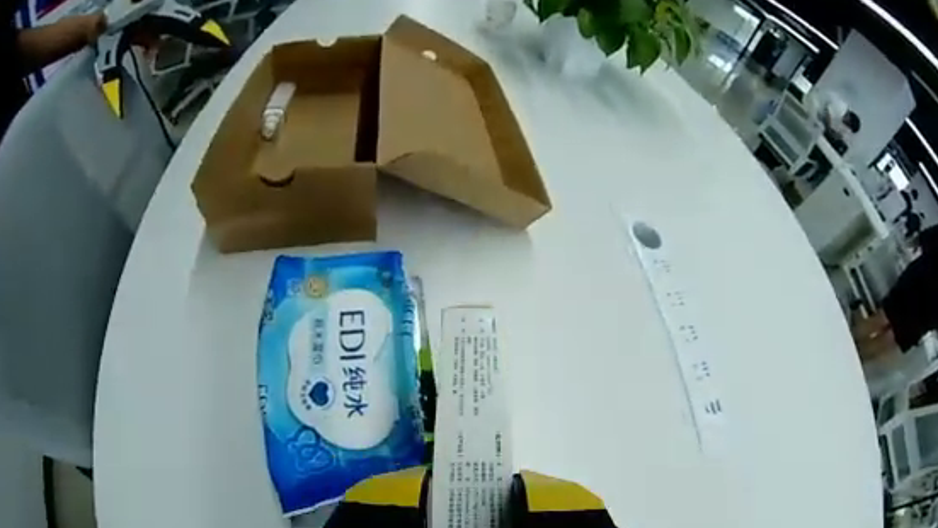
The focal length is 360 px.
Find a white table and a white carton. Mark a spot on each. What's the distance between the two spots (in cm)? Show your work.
White table: at (574, 309), depth ≈ 32.3 cm
White carton: at (470, 436), depth ≈ 11.7 cm
Gap in the image plane ≈ 10.3 cm
Depth gap = 32.3 - 11.7 = 20.6 cm
Total distance = √(gap in the image plane² + depth gap²) = √(10.3² + 20.6²) = 23.0 cm
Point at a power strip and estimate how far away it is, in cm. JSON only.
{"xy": [673, 322], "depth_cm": 34.1}
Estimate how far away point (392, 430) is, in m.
0.212
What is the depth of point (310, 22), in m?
0.575
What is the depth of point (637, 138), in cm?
52.0
